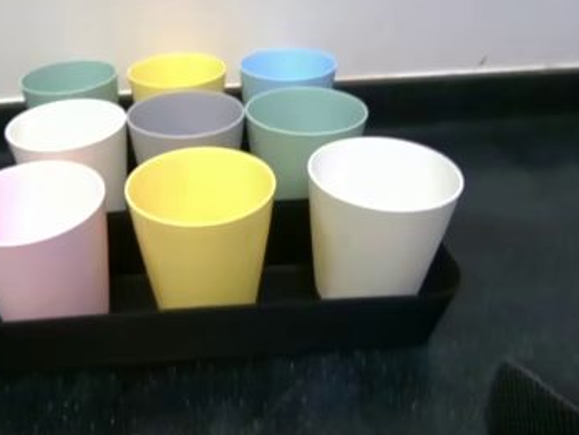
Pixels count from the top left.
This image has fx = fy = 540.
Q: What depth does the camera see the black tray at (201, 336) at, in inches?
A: Maybe 10.9 inches.
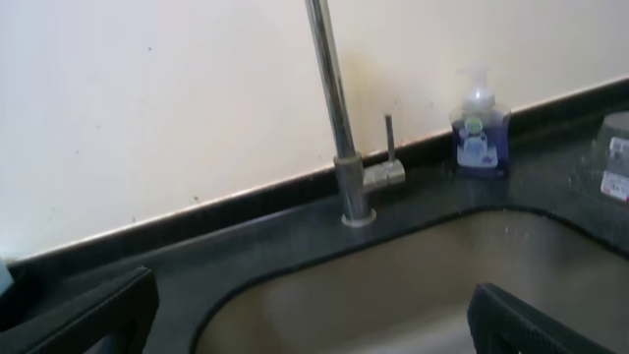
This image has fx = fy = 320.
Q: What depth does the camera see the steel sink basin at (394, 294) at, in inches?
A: Maybe 11.8 inches.
